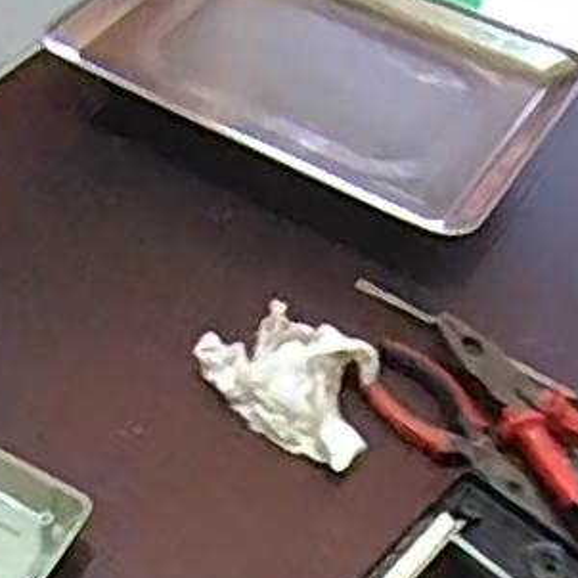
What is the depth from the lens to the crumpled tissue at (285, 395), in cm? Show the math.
Opposite edges: (193, 355), (364, 440)
True span across the view ≈ 11.1 cm
Apparent span = √((364 − 193)² + (440 − 355)²) = 191 px
Focal length ≈ 1160 px
Depth = focal length × true span ÷ apparent span = 1160 × 11.1 ÷ 191 = 67.4 cm
